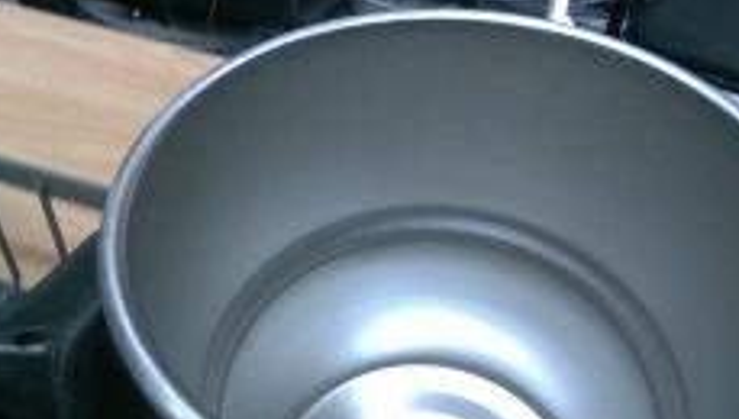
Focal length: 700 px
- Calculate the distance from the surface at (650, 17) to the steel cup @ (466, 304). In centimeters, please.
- It comes to 94.5 centimeters.
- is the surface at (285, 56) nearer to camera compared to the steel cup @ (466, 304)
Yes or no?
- Yes
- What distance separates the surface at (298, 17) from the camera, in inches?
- Roughly 67.3 inches.
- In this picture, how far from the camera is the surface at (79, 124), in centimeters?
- Around 41.5 centimeters.
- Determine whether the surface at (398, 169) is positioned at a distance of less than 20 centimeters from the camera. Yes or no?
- Yes
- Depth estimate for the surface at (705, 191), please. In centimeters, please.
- The surface at (705, 191) sits about 8.9 centimeters away.
